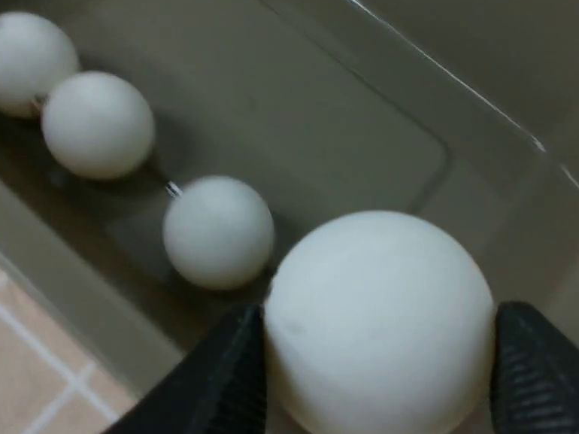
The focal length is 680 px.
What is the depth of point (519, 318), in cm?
10.7
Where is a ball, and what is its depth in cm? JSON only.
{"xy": [378, 311], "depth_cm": 10.0}
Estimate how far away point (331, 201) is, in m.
0.284
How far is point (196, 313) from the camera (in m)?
0.254
